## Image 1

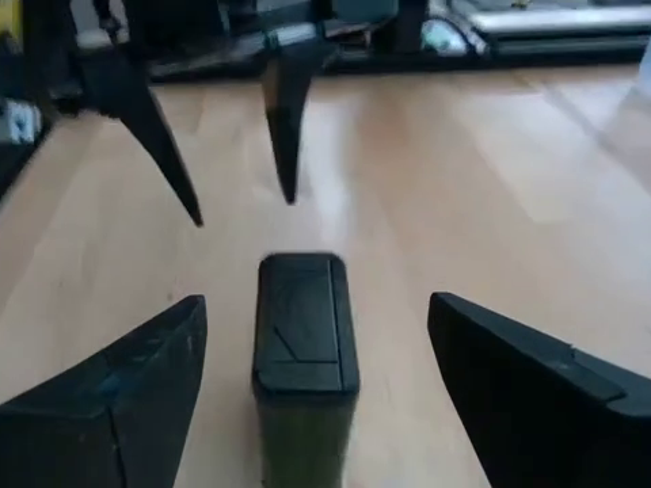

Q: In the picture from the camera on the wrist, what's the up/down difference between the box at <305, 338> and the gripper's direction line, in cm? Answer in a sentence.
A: The up/down move of the end effector in its own frame that lines it up with the box at <305, 338> is 1.4 cm down.
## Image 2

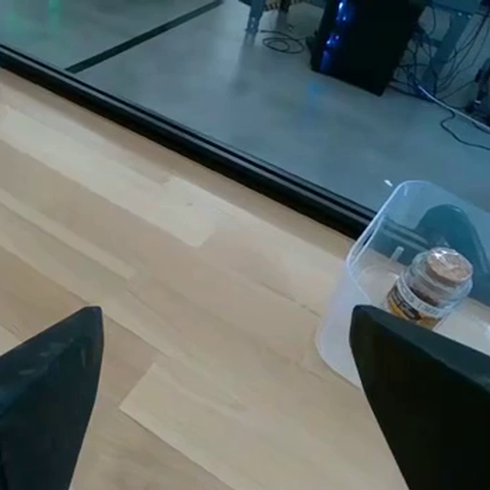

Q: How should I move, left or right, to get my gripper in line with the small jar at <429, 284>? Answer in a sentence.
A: To bring the tool in line with the small jar at <429, 284>, nudge it right.
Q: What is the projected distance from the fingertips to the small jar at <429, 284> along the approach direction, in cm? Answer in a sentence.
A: Only counting the approach direction, the small jar at <429, 284> is forward of the fingertip plane by 17.9 cm.
